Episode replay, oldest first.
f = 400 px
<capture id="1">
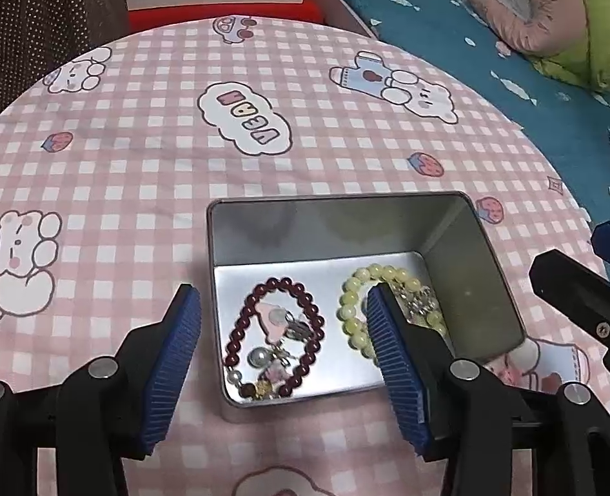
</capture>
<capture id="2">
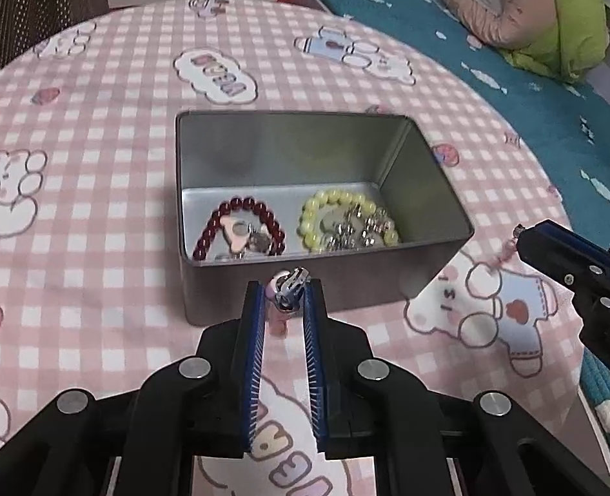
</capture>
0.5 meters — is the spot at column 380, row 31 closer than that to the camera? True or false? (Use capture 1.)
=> False.
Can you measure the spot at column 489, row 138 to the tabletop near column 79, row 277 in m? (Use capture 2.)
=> Approximately 0.383 meters.
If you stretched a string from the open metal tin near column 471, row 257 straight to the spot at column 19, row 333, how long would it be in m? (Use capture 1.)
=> About 0.267 meters apart.
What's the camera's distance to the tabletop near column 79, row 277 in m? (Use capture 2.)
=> I'd say 0.204 meters.
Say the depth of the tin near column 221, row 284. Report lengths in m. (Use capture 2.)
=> It's 0.169 meters away.
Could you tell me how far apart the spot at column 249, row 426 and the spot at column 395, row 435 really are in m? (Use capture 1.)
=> They're about 0.081 meters apart.
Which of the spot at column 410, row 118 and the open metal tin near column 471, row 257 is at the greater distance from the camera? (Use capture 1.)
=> Looks like the spot at column 410, row 118.
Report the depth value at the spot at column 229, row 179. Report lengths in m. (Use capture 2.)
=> I'd say 0.252 meters.
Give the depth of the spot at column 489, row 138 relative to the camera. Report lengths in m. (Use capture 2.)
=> About 0.370 meters.
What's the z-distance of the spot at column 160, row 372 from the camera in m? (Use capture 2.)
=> Looks like 0.079 meters.
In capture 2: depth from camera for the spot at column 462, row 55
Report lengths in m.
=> That's 1.133 meters.
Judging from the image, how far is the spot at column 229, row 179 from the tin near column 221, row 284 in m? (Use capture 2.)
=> My estimate is 0.103 meters.
